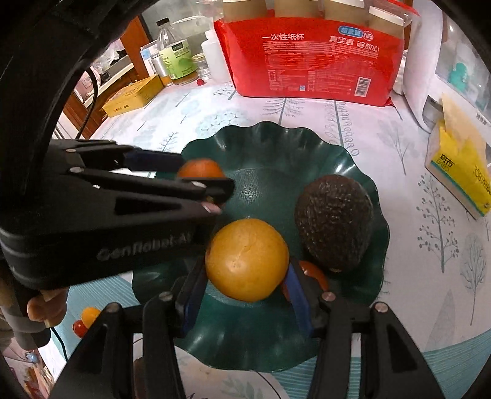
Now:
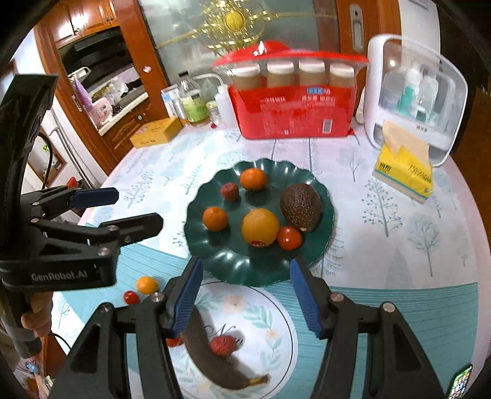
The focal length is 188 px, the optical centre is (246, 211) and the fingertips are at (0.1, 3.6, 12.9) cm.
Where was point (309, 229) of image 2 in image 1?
[347, 269]
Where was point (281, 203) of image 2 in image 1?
[299, 212]
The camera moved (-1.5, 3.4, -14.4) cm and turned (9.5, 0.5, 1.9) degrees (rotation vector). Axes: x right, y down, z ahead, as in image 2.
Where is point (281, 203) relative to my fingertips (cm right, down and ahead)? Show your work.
In image 1: (299, 212)
Lens distortion: small
With the camera's turn undone = (299, 212) rotated by (-9.5, -0.5, -1.9) degrees = (298, 242)
Disparity in y = 242 - 203 = 39 px
Pixels from centre = 242 - 211 = 31 px
Depth = (focal length × move down - pixels from centre × move ahead) / disparity = (188 × 3.4 - 31 × (-14.4)) / 39 = (639.2 - (-446.4)) / 39 = 1085.6 / 39 = 27.8 cm
Right of the camera = (x - centre x) × depth / focal length = (281 - 246) × 27.8 / 188 = 5.2 cm
Down from the camera = (y - centre y) × depth / focal length = (203 - 211) × 27.8 / 188 = -1.2 cm
Offset = (right, down, depth) - fingertips = (5.2, -1.2, 27.8) - (0.1, 3.6, 12.9) = (5.1, -4.8, 14.9) cm
If I closed now, would that point be between the fingertips? no
